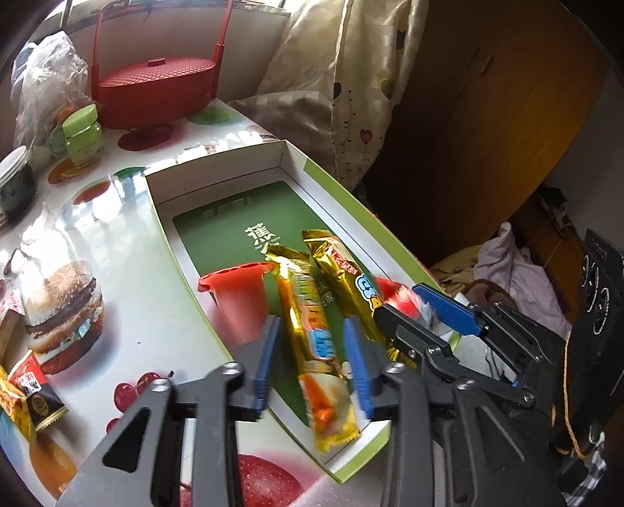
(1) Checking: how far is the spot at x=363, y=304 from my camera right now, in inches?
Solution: about 6.2 in
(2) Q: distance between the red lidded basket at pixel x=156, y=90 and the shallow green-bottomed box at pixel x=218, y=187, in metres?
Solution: about 0.202 m
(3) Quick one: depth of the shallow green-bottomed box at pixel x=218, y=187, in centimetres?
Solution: about 21.1 cm
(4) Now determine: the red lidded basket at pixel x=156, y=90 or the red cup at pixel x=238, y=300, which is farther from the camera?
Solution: the red lidded basket
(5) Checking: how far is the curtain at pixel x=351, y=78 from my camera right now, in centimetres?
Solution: about 44.6 cm
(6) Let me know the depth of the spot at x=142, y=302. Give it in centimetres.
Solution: about 13.4 cm
